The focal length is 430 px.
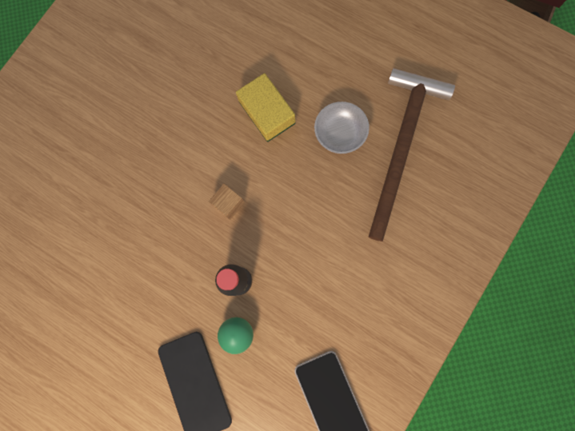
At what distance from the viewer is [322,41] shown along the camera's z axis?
31.30 inches

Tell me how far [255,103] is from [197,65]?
6.01 inches

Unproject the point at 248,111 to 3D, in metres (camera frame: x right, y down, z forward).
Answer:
(-0.068, -0.179, 0.743)

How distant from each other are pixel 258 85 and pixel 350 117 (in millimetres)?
169

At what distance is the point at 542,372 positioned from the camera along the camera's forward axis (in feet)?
5.083

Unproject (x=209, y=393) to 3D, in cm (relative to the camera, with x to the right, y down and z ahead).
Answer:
(-12.4, 28.4, 69.1)

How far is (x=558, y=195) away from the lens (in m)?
1.653

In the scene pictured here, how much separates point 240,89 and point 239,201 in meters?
0.195

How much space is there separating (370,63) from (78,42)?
550 millimetres

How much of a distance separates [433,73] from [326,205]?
0.310 m

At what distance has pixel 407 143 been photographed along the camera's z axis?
28.78 inches

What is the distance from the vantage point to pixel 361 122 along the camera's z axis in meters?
0.751

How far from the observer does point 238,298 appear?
2.370ft

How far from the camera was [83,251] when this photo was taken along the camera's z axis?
74.6 cm

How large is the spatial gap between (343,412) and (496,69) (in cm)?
64.4

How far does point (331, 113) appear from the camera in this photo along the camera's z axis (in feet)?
2.491

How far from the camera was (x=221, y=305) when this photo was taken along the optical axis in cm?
72.2

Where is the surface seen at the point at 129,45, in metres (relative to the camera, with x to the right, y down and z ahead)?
(-0.298, -0.321, 0.809)
